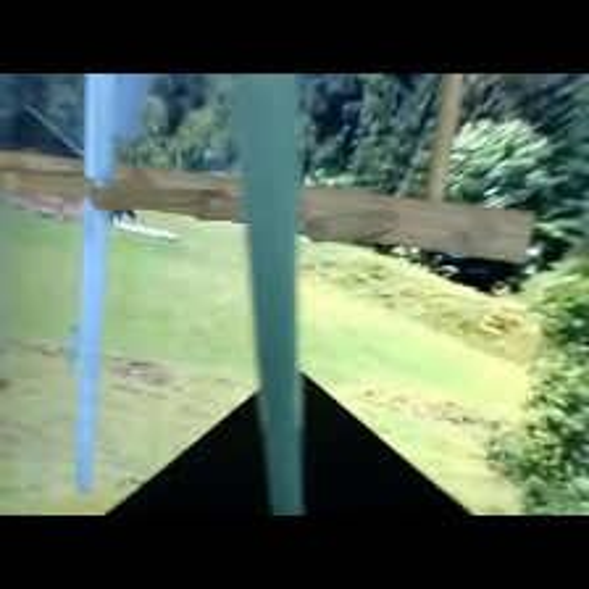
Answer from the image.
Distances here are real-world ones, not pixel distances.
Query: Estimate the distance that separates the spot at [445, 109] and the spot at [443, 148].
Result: 1.5 cm
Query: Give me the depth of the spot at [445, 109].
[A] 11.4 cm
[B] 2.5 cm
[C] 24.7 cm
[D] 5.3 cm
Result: C
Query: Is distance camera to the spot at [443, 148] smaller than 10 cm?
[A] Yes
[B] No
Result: B
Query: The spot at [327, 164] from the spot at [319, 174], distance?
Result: 0.5 cm
